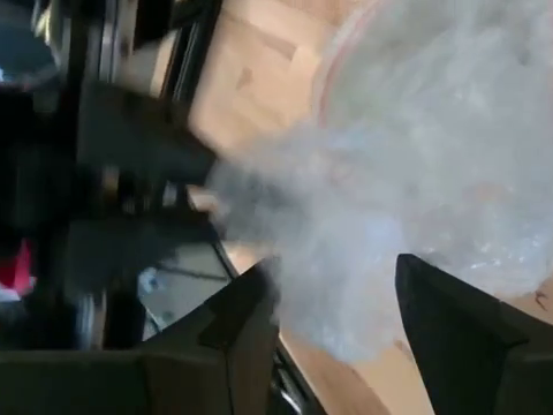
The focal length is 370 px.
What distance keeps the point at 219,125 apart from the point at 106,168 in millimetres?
357

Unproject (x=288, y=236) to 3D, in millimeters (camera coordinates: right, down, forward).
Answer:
(4, 10, 130)

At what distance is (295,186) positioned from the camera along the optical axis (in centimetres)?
13.4

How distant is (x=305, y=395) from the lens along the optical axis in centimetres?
30.0

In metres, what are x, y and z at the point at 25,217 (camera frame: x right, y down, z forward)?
(-0.087, 0.003, 0.136)

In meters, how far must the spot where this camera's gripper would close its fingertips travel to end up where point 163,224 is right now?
0.066

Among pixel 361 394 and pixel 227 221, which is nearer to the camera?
pixel 227 221

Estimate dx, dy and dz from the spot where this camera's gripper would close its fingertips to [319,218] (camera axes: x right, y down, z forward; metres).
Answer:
(-0.004, -0.015, 0.025)

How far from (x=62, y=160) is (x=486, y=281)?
18.1 centimetres

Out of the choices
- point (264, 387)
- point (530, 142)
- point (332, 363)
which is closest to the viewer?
point (264, 387)

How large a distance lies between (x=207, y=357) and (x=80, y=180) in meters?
0.116

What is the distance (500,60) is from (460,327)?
16.9cm

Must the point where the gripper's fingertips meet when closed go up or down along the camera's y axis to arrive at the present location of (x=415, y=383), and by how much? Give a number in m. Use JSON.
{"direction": "down", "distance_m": 0.091}

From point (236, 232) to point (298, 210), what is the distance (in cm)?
2.3

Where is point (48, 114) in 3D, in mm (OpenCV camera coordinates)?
(-79, -32, 136)

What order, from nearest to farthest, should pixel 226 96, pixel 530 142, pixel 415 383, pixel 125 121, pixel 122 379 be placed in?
pixel 122 379 < pixel 125 121 < pixel 530 142 < pixel 415 383 < pixel 226 96

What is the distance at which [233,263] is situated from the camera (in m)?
0.413

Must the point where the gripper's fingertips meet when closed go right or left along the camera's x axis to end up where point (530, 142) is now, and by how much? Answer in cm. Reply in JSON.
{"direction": "right", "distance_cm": 10.1}

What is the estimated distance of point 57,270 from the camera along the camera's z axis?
5.59 inches

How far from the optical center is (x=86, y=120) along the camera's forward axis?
0.122m

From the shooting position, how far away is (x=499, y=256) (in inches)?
6.39

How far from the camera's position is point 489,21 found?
0.619ft

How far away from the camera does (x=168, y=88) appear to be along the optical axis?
556mm

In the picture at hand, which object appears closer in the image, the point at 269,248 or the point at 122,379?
the point at 122,379

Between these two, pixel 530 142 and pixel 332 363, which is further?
pixel 332 363

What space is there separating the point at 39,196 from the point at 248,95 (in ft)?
1.012

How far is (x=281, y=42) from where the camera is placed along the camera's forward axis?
14.54 inches
